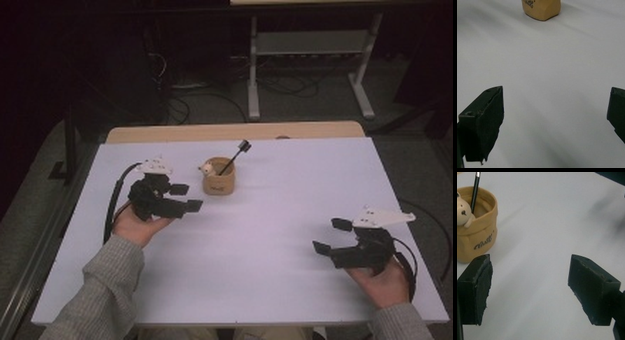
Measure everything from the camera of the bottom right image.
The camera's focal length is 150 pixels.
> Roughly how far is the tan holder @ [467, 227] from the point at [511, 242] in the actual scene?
about 10.3 centimeters
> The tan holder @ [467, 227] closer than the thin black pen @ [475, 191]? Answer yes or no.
yes
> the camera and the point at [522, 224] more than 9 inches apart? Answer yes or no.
yes
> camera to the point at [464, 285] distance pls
about 6.5 centimeters
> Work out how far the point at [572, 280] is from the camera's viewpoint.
about 9.8 centimeters
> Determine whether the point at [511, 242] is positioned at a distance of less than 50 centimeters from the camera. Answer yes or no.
yes
